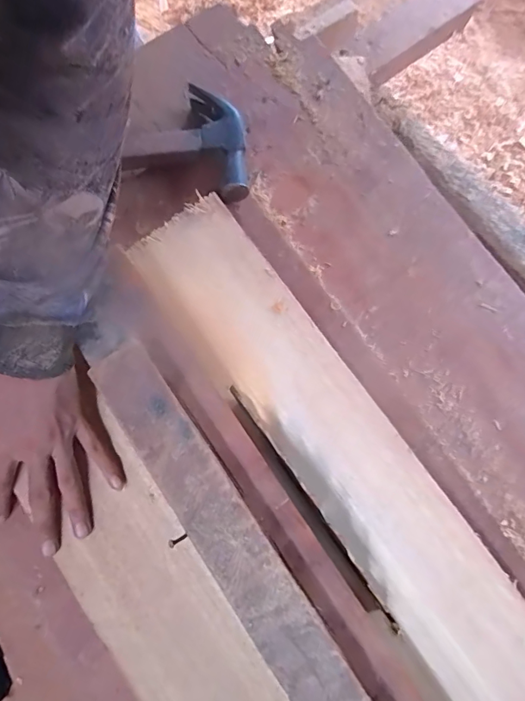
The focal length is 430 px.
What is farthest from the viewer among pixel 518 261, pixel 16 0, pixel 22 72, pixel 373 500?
pixel 518 261

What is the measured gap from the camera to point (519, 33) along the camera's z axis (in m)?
1.239

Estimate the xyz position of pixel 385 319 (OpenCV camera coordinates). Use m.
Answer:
(0.120, -0.029, 0.439)

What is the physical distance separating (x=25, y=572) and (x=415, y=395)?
393mm

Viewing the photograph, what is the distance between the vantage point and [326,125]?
0.483m

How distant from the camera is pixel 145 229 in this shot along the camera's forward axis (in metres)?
0.441

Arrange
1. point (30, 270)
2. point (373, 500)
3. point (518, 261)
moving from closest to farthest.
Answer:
point (30, 270)
point (373, 500)
point (518, 261)

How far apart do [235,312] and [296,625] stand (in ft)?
0.853

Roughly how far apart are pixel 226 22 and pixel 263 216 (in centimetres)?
25.3

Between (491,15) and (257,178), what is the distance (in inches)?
47.80

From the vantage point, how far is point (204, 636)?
1.116 ft

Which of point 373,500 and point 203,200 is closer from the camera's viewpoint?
point 373,500

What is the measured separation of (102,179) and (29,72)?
67mm

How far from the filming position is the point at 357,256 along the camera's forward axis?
0.452 meters

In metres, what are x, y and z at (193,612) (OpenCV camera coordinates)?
(-0.059, 0.219, 0.344)

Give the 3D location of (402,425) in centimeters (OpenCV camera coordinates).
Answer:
(13.0, 7.2, 41.5)

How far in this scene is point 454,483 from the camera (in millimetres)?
407

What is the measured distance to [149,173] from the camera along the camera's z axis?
44.8 cm

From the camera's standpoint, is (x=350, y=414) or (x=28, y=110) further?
(x=350, y=414)

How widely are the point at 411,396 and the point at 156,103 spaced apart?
420mm

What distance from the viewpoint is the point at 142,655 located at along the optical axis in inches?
13.18

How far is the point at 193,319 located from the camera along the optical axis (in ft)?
1.325

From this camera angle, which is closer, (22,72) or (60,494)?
(22,72)
